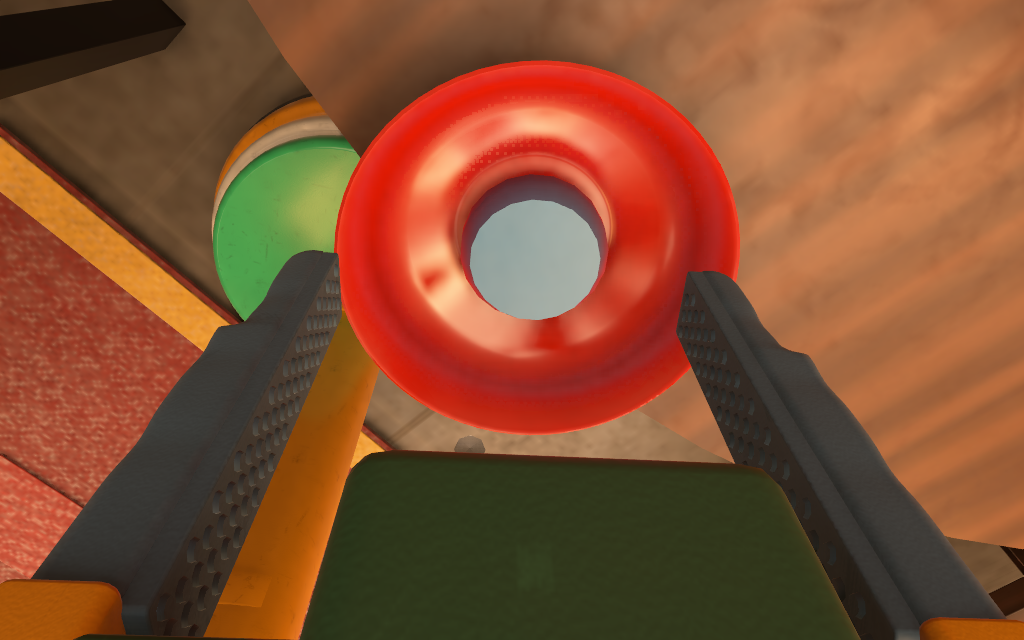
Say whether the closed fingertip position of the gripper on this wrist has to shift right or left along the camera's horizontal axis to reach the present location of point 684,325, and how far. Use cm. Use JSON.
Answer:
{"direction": "right", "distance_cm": 4.0}

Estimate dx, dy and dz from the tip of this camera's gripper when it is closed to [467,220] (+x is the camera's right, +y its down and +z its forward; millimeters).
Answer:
(-21, -40, 162)

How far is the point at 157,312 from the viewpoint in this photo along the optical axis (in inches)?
48.12

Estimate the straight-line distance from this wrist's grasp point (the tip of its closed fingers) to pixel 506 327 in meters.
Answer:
0.190

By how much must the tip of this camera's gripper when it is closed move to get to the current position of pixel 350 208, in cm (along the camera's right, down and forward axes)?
(-6.6, -3.9, 11.9)

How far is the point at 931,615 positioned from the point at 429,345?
0.923ft

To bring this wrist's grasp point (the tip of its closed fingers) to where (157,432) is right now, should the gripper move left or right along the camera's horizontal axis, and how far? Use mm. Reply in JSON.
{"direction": "left", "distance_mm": 51}

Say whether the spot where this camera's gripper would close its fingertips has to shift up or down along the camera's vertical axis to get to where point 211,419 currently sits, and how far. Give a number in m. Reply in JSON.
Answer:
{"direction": "down", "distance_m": 0.021}

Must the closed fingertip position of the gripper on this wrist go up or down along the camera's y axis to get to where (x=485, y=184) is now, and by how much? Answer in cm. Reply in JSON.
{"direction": "up", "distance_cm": 5.7}

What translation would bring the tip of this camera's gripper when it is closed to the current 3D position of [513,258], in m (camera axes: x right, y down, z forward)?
(0.001, -0.022, 0.154)

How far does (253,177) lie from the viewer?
931mm

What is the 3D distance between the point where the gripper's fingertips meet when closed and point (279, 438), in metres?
0.069

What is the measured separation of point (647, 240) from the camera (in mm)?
336

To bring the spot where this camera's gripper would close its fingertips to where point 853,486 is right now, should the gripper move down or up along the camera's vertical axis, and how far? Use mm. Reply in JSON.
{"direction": "down", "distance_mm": 30}

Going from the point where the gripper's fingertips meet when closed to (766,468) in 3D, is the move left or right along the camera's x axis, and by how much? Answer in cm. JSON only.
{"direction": "right", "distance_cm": 4.1}

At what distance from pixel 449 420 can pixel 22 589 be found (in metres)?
1.303

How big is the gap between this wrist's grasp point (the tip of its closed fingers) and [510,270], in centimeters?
15.8

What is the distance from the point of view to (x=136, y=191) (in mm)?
1145

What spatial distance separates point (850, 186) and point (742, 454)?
0.850 feet

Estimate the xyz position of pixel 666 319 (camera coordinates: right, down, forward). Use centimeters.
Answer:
(7.4, 0.0, 33.8)
